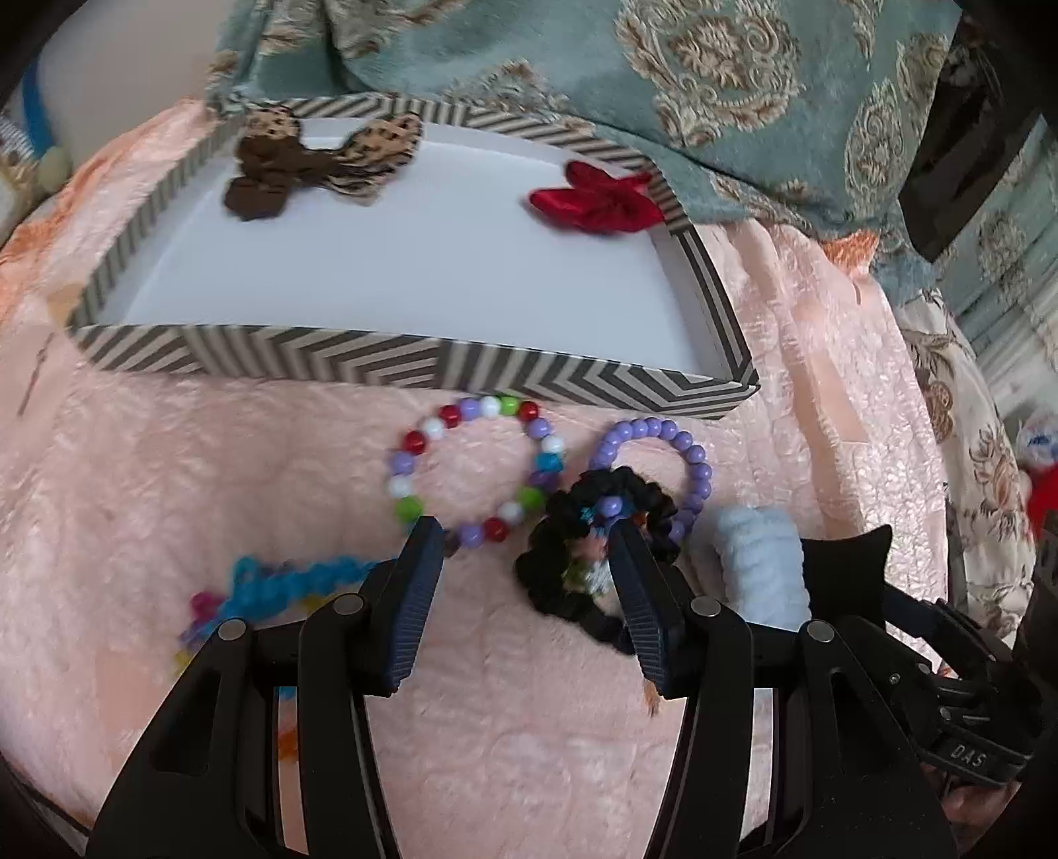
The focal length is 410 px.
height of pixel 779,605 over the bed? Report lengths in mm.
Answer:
roughly 34mm
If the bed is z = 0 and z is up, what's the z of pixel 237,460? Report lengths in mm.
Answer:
roughly 0mm
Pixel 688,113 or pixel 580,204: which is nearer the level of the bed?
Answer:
pixel 580,204
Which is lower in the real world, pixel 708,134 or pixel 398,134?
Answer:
pixel 398,134
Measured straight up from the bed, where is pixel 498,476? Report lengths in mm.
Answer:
roughly 0mm
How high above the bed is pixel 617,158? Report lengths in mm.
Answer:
roughly 22mm
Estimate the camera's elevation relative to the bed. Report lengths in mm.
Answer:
roughly 143mm
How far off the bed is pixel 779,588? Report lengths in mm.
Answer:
roughly 34mm
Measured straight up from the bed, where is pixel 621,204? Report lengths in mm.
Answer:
roughly 21mm
